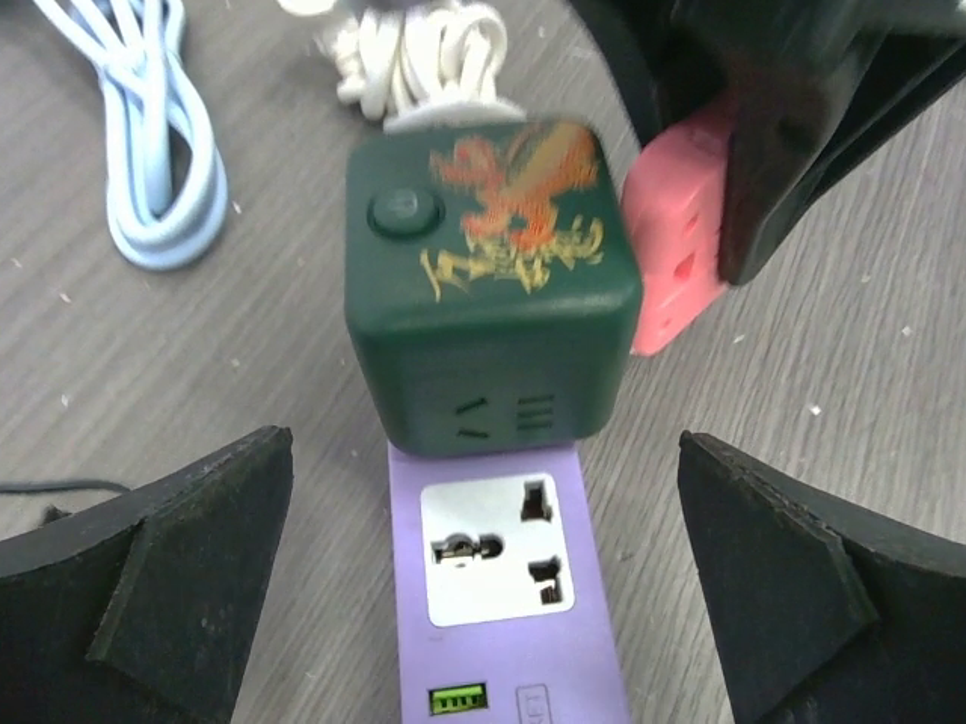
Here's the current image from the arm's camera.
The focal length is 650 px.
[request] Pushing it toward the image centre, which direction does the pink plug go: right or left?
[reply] Left.
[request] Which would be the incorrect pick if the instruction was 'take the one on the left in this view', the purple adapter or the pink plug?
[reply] The pink plug.
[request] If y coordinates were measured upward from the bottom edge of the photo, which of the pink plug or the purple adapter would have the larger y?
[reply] The pink plug.
